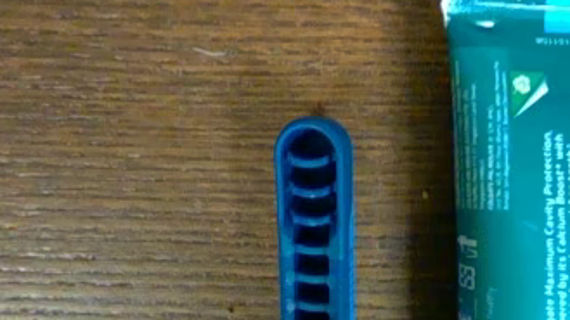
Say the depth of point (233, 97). It's roughly 3.6 inches from the lens.
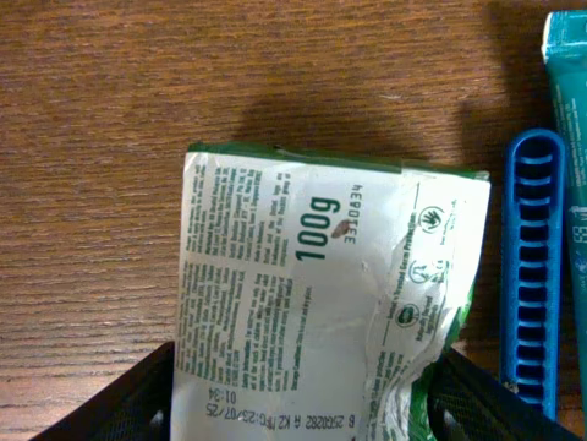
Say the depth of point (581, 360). It's roughly 3.3 inches from the lens.
